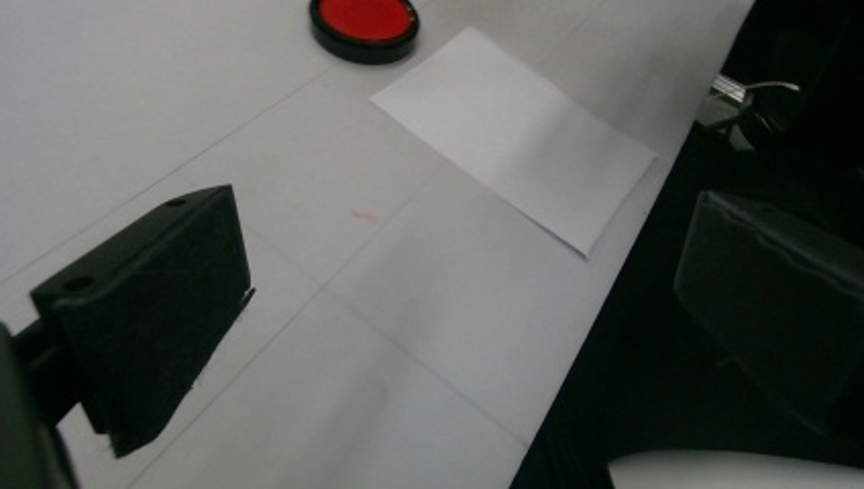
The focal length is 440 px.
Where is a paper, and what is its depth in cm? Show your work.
Position in the image: (477, 106)
Edges: (417, 65), (619, 204)
Size in pixels = √((619 − 417)² + (204 − 65)²) = 245 px
Real size ≈ 14.8 cm
Depth = focal length × real size ÷ size in pixels = 440 × 14.8 ÷ 245 = 26.6 cm
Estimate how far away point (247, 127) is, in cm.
22.8
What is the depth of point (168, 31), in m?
0.250
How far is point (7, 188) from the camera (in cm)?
18.6
